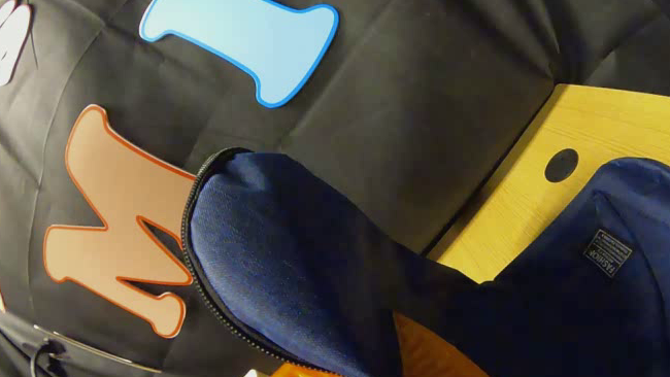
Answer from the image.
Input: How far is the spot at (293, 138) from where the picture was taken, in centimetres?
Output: 44.0 centimetres
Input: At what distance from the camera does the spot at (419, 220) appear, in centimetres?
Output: 50.7 centimetres
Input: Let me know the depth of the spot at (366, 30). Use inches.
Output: 15.5 inches
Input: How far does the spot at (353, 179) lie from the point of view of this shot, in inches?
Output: 18.3 inches
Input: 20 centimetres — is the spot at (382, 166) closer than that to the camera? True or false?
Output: False
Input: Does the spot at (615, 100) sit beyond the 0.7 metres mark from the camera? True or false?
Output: False
